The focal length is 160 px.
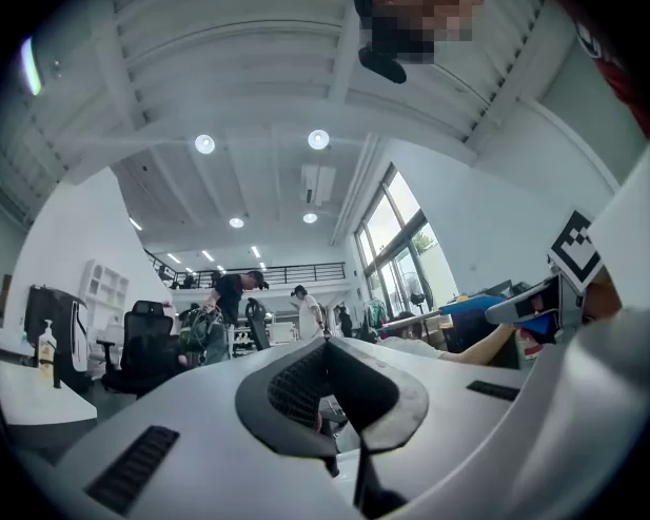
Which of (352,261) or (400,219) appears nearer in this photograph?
(400,219)

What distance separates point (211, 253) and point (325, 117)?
7135 mm

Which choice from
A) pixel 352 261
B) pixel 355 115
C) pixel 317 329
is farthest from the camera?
pixel 352 261

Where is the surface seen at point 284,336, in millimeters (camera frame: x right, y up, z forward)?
(-489, -943, 1804)

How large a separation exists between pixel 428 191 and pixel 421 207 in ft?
1.02

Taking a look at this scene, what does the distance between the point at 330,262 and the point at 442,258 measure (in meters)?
4.63

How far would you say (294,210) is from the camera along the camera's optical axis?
6.03 metres

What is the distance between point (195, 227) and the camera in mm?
5714

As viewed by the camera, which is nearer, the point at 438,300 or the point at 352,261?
the point at 438,300

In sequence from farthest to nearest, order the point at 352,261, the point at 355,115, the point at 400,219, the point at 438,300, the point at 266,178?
1. the point at 352,261
2. the point at 266,178
3. the point at 400,219
4. the point at 438,300
5. the point at 355,115

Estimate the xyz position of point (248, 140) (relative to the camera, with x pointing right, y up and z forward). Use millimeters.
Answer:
(-2137, 3331, 3576)

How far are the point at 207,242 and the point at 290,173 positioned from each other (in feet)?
15.08

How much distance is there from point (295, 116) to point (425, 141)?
1321 mm

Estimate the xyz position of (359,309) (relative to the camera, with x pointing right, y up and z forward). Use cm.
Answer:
(126.6, -180.6, 558.2)

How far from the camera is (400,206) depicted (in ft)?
12.12

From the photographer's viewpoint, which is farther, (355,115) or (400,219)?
(400,219)

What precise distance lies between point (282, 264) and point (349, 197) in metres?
3.68

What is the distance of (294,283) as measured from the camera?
5948 millimetres

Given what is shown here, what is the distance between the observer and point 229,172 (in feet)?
14.01

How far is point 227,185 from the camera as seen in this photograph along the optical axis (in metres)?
4.64

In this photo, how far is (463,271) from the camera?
6.229ft

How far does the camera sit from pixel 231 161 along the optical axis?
3980 millimetres

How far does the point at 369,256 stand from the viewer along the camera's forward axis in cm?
549.8
